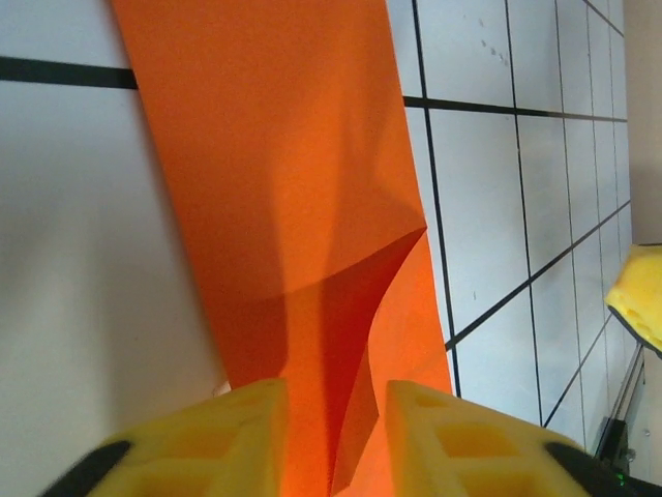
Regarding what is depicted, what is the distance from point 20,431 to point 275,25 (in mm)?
103

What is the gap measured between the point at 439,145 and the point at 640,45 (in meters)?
0.535

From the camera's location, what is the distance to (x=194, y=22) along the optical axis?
8.9cm

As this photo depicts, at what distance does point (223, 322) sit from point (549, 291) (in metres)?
0.251

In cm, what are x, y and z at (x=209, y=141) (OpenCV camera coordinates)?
(-2.7, -2.5, 9.2)

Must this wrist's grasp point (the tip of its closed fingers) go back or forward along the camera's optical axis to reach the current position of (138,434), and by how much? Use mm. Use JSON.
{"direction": "back", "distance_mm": 27}

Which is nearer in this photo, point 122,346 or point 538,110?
point 122,346

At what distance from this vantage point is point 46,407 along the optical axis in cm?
7.1

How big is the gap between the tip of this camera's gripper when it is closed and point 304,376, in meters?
0.018

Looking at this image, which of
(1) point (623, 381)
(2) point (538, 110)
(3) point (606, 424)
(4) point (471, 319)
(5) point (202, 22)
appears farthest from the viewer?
(1) point (623, 381)

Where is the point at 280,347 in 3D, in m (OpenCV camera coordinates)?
(-0.012, 0.025, 0.104)

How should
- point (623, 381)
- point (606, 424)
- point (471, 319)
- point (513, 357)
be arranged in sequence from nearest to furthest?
1. point (471, 319)
2. point (513, 357)
3. point (606, 424)
4. point (623, 381)

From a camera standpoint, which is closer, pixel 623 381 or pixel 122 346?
pixel 122 346

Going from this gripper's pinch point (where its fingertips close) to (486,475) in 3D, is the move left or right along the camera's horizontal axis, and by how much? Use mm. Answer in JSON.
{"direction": "right", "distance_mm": 21}

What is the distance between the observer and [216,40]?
0.305 feet

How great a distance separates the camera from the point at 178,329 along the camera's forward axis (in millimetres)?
88

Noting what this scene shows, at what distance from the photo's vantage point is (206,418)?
72 mm

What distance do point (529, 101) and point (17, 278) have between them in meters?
0.269

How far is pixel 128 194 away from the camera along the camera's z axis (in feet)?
0.265

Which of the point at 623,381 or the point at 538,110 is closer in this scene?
the point at 538,110

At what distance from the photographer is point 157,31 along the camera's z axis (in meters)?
0.083

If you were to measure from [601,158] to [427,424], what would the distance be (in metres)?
0.429

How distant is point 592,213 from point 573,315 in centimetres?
10.8

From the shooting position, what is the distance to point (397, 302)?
14.4 cm

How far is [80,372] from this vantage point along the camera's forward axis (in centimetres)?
7.4

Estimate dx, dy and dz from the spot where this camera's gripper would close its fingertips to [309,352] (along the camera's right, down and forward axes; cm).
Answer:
(-0.7, -0.7, 1.7)

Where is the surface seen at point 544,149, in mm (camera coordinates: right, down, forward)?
(142, -67, 268)
